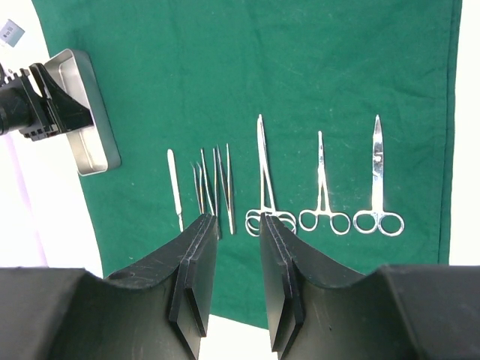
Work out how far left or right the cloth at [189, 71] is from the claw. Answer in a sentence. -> The off-center distance of the cloth at [189, 71] from the gripper centerline is 0.06 m to the left.
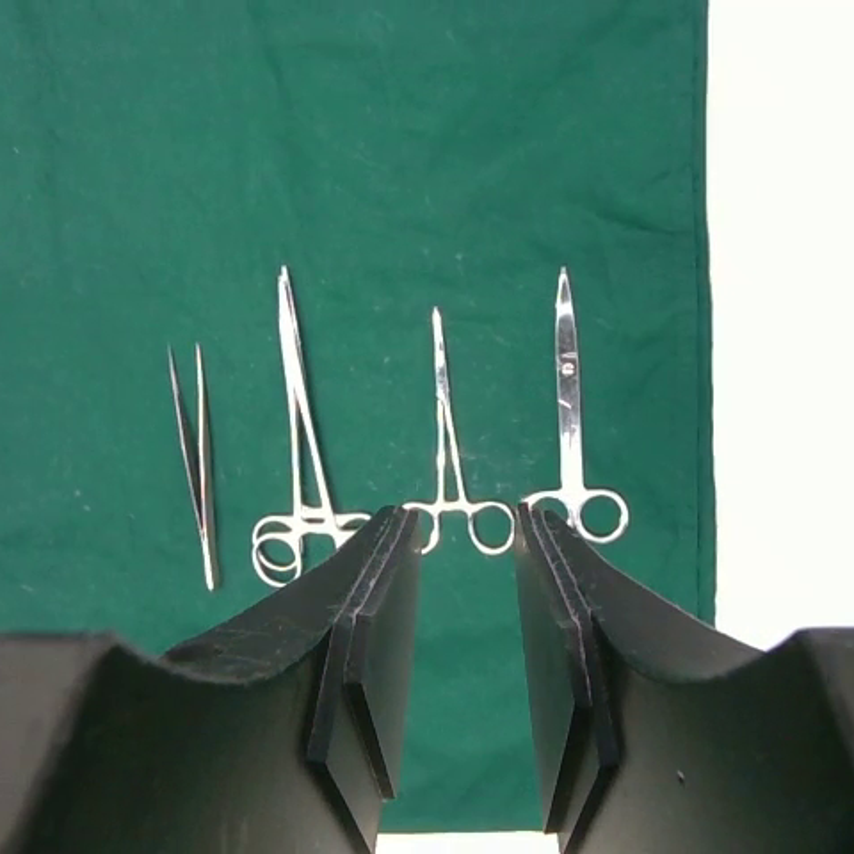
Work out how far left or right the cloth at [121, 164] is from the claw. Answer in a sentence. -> The off-center distance of the cloth at [121, 164] from the gripper centerline is 0.17 m to the left.
